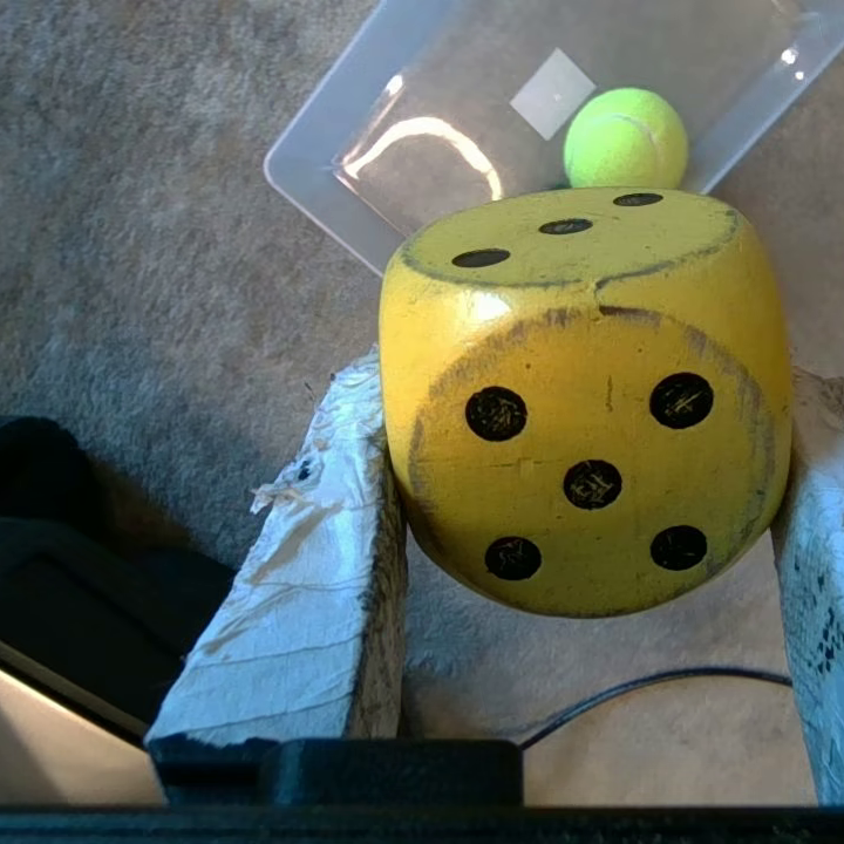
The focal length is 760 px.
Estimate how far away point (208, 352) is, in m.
0.482
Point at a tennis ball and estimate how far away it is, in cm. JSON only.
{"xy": [625, 138], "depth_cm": 38.0}
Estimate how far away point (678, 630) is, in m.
0.539
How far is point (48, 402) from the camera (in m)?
0.496
